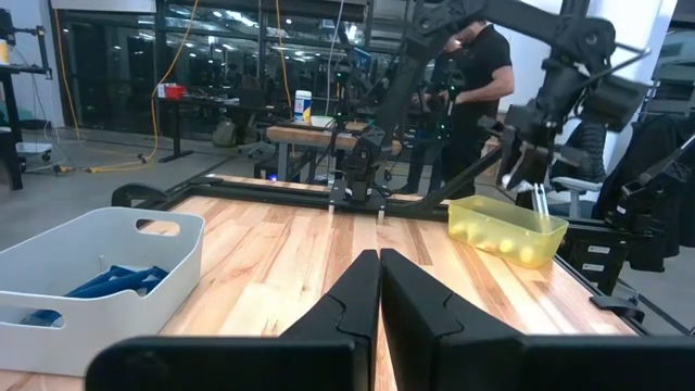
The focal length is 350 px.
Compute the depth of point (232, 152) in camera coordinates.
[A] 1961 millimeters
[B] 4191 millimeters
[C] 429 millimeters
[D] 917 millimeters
B

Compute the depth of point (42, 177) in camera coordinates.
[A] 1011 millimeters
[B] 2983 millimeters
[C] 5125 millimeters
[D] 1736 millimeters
B

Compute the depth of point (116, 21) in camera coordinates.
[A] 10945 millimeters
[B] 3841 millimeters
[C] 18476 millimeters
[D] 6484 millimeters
B

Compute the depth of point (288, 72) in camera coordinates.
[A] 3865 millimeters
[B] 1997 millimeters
A

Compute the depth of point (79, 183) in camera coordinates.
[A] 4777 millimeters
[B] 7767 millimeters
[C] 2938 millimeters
C

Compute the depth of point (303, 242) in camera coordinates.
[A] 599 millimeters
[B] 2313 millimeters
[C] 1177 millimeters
A

